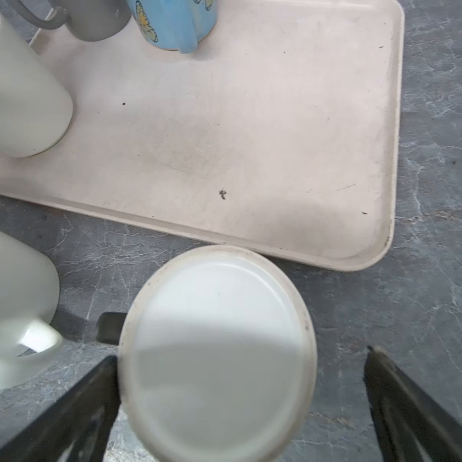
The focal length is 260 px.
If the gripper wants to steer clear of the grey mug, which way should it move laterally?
Right
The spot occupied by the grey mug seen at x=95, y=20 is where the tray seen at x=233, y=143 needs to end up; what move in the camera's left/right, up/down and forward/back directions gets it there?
15 centimeters to the left, 13 centimeters up, 4 centimeters forward
